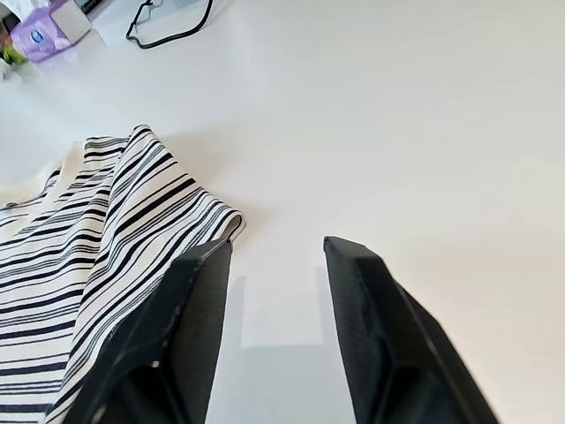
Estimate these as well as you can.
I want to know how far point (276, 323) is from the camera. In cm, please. 12.6 cm.
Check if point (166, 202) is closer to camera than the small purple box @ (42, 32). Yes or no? Yes.
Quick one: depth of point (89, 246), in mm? 185 mm.
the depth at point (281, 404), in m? 0.107 m.
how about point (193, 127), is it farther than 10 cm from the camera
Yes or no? Yes.
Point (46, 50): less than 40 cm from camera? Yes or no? No.
